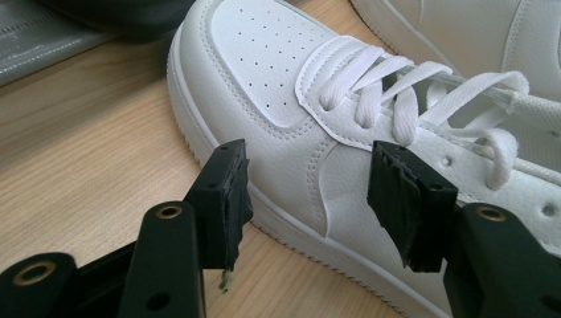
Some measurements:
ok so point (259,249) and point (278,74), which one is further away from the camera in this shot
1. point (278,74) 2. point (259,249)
2
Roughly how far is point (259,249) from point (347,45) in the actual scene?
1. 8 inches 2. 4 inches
2
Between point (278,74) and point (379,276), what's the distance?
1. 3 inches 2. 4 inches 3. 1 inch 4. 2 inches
2
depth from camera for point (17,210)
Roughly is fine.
5 inches
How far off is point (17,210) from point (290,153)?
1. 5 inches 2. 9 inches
1
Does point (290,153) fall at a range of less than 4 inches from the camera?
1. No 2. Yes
1
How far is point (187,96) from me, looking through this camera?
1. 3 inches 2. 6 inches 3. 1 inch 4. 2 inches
2
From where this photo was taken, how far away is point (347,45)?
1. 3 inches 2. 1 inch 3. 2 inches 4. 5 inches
4
